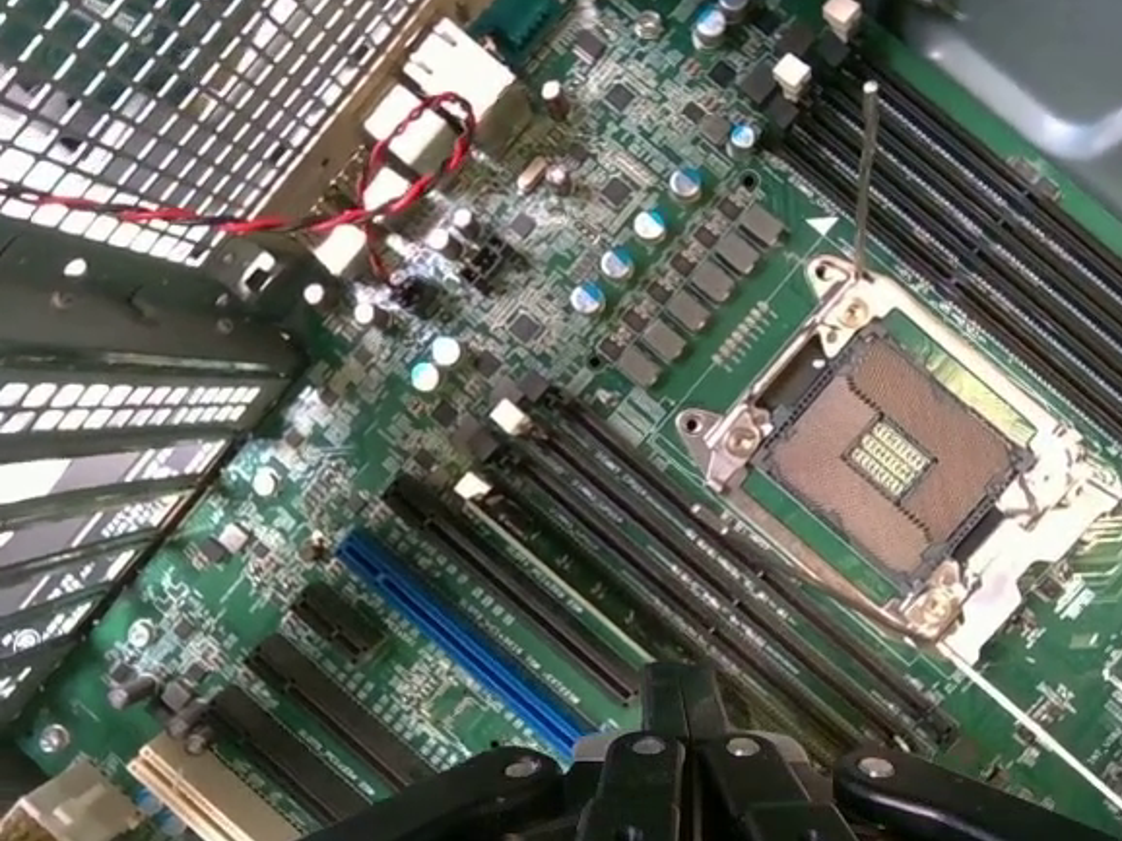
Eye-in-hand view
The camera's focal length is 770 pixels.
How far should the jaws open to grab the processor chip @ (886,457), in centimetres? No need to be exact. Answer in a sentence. The span of the processor chip @ (886,457) from edge to edge is 6 centimetres.
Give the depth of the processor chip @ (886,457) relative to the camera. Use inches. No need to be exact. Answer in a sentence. The estimated depth of the processor chip @ (886,457) from the camera is 8 inches.
